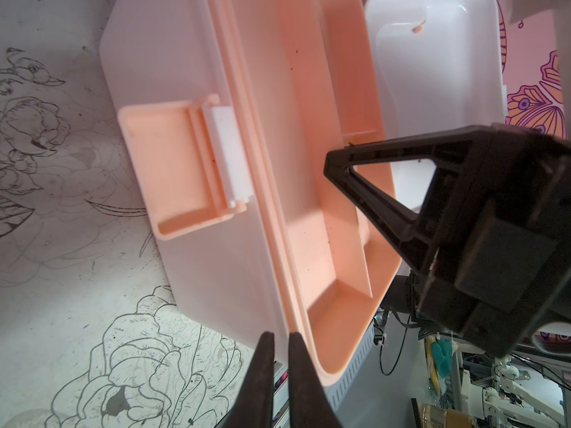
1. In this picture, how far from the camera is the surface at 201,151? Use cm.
8.7cm
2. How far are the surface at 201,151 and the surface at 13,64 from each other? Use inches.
5.6in
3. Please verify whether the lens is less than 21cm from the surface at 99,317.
yes
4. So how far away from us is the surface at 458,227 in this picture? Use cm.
10.1cm
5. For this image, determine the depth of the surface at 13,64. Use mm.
132mm
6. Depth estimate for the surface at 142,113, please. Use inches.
3.2in
